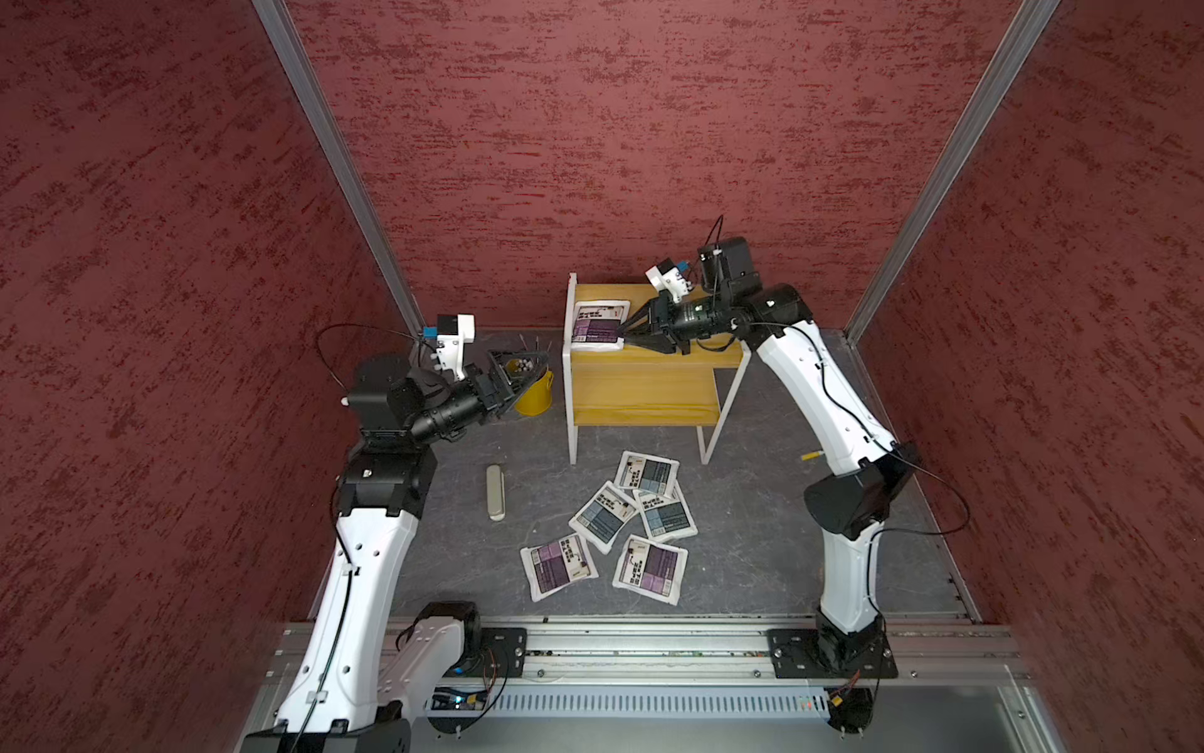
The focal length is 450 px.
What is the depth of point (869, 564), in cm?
59.2
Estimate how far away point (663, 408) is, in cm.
87.6
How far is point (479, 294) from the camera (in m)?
1.179
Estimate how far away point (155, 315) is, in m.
0.552
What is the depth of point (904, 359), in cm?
106.4
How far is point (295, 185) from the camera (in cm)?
79.1
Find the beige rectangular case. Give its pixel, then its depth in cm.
(496, 484), 91.2 cm
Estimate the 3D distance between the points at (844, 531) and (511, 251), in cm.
88.1
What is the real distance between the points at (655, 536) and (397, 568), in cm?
52.3
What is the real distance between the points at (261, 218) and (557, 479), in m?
0.684
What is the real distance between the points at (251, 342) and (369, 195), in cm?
43.1
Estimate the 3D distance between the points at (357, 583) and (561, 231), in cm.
81.0
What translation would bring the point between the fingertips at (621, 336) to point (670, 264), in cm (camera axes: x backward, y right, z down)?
0.8, 7.9, -11.4
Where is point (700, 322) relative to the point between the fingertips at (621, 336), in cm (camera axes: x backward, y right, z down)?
8.4, 11.2, -1.3
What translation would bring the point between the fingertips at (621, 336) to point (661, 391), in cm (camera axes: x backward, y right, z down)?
-18.0, 8.2, 9.5
